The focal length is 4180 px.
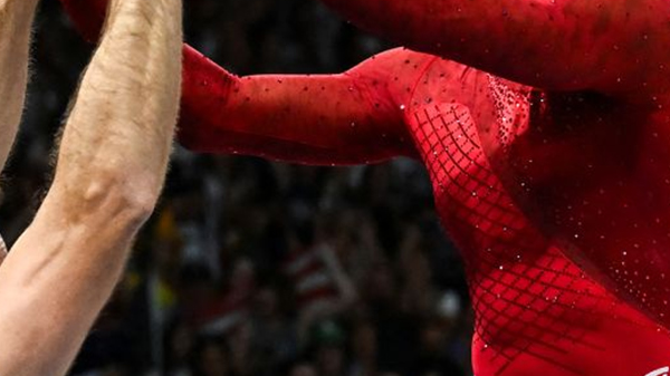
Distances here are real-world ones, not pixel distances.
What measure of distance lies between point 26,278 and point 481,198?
5.52 feet

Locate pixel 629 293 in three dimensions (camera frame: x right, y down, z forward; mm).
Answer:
(474, 171, 6744)

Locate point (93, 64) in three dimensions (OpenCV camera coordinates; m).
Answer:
(-0.33, -0.17, 5.72)

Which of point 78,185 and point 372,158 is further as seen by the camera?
point 372,158

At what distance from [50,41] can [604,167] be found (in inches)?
625

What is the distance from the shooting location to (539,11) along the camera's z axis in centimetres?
628

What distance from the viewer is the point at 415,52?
24.9ft

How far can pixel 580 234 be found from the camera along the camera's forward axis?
6745 mm

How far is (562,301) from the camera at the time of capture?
675cm

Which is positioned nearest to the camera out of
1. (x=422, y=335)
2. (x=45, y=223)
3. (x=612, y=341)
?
(x=45, y=223)

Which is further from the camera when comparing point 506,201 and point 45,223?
point 506,201

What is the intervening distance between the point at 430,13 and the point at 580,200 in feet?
2.36

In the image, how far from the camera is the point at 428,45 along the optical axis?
6195 mm

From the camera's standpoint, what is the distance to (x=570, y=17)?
6345mm

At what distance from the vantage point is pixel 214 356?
60.9 ft

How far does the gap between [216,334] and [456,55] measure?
44.0ft

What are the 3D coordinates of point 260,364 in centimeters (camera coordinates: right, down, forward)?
(-35, 84, 1979)

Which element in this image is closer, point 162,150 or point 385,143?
point 162,150

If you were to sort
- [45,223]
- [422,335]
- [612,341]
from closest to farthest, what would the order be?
[45,223], [612,341], [422,335]

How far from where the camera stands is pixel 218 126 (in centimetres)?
729

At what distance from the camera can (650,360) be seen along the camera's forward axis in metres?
6.71

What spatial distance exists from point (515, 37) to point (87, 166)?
0.90 m

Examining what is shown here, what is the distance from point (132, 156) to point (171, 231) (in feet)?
49.4
